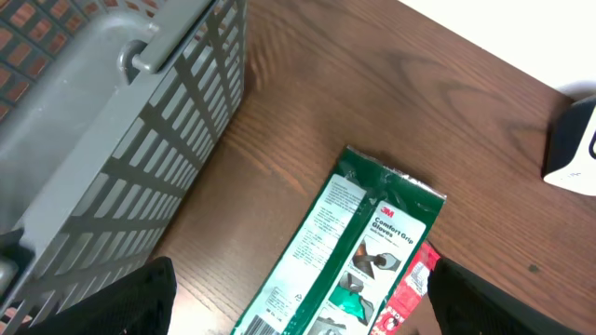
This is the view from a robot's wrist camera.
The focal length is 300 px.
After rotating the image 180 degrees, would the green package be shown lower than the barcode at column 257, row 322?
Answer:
yes
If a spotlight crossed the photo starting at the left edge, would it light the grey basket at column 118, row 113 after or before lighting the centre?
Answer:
before
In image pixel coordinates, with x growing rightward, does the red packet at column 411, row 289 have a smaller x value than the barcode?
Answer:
no
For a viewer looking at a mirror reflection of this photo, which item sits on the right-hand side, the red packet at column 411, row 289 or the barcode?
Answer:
the barcode
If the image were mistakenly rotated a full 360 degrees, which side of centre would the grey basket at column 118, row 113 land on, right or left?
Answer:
left
